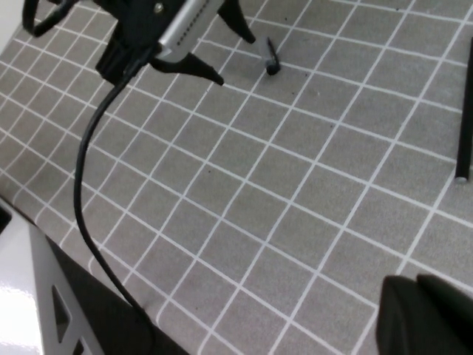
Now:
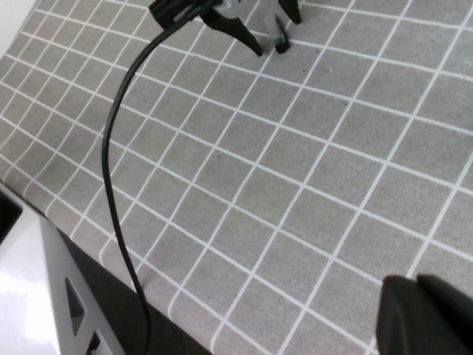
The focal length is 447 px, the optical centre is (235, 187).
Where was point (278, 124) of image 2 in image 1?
[267, 143]
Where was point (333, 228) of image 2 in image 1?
[318, 244]
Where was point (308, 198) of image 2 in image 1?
[295, 215]
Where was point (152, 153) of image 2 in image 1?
[144, 165]
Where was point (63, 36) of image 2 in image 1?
[56, 46]
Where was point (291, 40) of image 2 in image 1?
[281, 63]
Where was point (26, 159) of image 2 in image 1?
[16, 166]
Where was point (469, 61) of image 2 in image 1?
[448, 92]
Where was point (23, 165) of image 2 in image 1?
[13, 172]
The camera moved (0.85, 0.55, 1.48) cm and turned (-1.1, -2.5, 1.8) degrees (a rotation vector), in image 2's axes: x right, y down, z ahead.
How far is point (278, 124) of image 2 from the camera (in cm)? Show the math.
Same point in image 1: (267, 143)
Lens distortion: small
Without the rotation = (267, 143) rotated by (1.1, 2.5, -1.8) degrees = (285, 133)
Parallax in y = 133 - 124 = 9 px, too small to triangulate
Estimated depth ≈ 38.5 cm
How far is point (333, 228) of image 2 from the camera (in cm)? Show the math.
Same point in image 1: (318, 244)
Lens distortion: small
Without the rotation = (318, 244) rotated by (1.1, 2.5, -1.8) degrees = (340, 233)
Parallax in x = 340 - 333 = 7 px, too small to triangulate
Estimated depth ≈ 32.9 cm
